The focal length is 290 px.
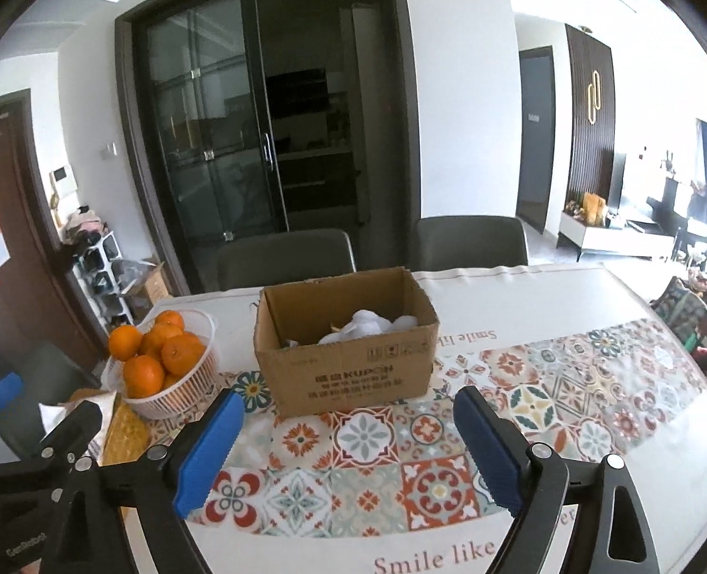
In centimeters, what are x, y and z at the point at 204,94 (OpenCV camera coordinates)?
(-78.4, -105.9, 118.0)

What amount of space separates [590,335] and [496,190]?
3.912 feet

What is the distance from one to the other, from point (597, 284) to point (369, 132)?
4.439ft

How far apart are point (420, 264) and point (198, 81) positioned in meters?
1.501

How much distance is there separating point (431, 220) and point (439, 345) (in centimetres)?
39.4

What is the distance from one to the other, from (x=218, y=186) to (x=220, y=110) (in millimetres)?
445

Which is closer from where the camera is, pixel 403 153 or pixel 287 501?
pixel 287 501

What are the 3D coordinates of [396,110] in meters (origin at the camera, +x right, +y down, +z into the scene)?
(0.238, -0.980, 1.408)

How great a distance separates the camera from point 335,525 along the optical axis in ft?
0.891

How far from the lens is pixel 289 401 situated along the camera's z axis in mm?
390

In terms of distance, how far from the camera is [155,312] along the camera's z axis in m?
0.705

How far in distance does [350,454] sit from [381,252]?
5.347 ft

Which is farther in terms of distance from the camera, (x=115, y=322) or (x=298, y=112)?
(x=298, y=112)

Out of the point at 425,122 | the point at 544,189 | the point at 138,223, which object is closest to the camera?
the point at 425,122

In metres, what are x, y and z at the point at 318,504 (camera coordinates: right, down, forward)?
(-0.044, 0.275, 0.297)

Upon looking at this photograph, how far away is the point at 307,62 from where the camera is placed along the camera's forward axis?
6.737 ft

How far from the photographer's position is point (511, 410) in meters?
0.386

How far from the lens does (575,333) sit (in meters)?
0.508

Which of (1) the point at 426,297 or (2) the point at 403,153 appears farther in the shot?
(2) the point at 403,153

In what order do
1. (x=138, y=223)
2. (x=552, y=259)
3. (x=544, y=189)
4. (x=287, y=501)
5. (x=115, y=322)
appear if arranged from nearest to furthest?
(x=287, y=501) → (x=138, y=223) → (x=115, y=322) → (x=552, y=259) → (x=544, y=189)

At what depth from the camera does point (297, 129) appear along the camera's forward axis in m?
2.900

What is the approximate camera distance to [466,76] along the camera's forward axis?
111.4 cm

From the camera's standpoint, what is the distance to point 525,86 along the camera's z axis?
8.339 ft
